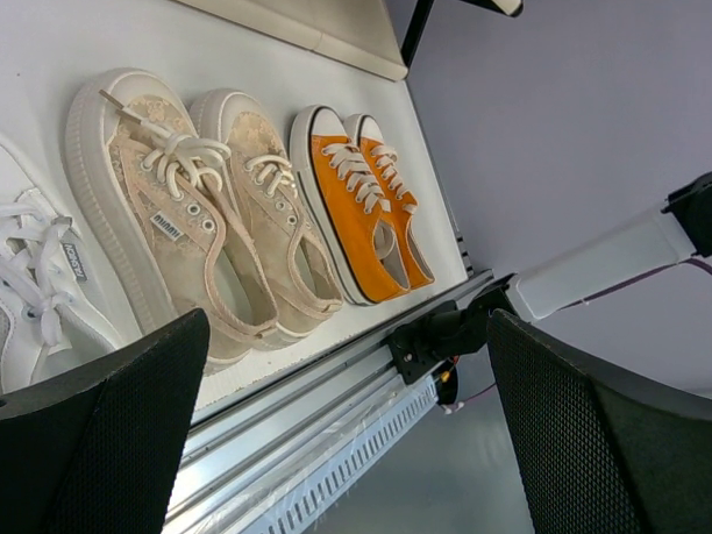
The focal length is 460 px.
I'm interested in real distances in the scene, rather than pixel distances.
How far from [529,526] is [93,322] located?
78.9cm

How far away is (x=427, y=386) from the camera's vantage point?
2.080 ft

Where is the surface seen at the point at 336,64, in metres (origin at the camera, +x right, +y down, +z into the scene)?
(-0.028, -0.297, 0.667)

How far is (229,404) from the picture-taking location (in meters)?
0.393

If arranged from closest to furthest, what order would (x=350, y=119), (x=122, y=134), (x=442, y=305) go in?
(x=122, y=134) < (x=350, y=119) < (x=442, y=305)

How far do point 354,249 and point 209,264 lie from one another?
8.73 inches

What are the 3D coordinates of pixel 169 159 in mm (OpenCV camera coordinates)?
(-136, -78, 332)

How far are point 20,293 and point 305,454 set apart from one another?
0.964 ft

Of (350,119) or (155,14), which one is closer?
(155,14)

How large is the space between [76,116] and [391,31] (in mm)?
603

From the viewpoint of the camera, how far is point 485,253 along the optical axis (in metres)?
0.918

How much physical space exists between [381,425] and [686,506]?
19.59 inches

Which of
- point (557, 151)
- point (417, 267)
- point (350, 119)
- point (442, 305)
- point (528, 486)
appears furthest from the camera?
point (557, 151)

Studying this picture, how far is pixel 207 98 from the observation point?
0.412 metres

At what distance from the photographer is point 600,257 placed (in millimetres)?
485

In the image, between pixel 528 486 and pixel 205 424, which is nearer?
pixel 528 486

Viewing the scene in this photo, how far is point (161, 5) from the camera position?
1.459 feet

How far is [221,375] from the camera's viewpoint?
39.3 cm

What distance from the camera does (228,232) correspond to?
1.128 feet

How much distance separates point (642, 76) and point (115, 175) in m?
0.778

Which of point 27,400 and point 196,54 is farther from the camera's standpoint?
point 196,54

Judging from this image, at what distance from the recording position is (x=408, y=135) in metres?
0.793

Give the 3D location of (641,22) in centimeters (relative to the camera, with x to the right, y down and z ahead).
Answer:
(44.6, -38.1, 70.3)
